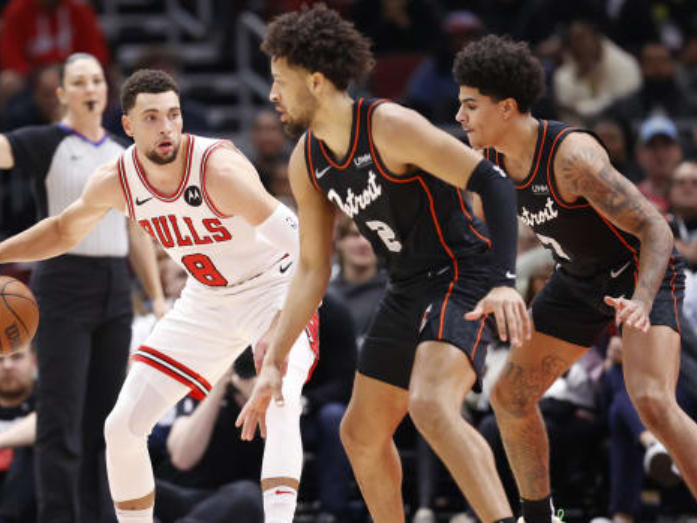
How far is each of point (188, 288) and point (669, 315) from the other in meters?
2.29

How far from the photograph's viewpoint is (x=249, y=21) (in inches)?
987

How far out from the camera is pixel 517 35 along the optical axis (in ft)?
82.3

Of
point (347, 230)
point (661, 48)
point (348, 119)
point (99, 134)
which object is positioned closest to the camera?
point (348, 119)

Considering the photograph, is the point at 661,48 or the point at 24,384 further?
the point at 661,48

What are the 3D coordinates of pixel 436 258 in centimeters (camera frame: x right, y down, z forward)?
(34, -1, 1002)

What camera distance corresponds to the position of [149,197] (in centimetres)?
1130

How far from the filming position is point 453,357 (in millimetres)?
9628

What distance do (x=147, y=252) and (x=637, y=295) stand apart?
4.56 m

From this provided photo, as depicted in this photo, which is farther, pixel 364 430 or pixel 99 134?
pixel 99 134

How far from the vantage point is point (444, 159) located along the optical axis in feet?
30.9

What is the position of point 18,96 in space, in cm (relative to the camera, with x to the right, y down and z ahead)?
(-283, -142, 2247)

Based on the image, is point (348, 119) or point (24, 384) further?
point (24, 384)

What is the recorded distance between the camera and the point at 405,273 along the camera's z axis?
10.2m

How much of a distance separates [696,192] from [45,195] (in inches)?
228

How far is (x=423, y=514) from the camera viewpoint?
15386 millimetres

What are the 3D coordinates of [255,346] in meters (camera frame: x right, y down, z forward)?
(-0.40, 0.36, 11.13)

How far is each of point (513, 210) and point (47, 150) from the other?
478 centimetres

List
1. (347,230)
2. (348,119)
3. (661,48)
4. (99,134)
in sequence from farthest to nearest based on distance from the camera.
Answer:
(661,48) → (347,230) → (99,134) → (348,119)

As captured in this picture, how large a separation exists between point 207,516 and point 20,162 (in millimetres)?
2296

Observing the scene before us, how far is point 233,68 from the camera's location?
2652cm

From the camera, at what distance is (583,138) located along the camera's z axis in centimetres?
1062

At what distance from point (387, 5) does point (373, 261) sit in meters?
7.76
